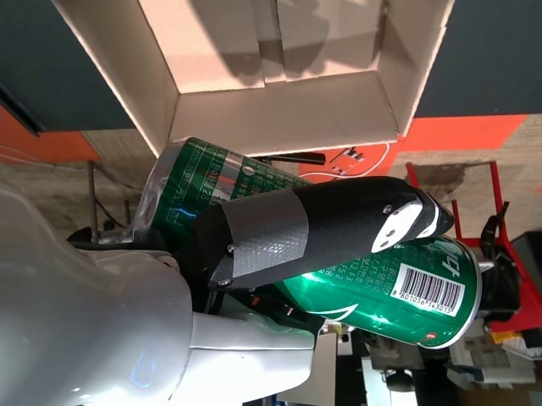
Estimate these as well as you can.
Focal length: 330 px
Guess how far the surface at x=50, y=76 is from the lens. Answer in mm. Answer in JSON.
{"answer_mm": 339}
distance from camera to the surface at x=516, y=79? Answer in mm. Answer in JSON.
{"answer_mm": 366}
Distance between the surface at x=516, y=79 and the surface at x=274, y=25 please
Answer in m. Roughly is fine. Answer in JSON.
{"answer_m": 0.28}
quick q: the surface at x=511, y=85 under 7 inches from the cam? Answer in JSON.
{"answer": false}
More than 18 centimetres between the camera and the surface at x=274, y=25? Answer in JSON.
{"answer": true}
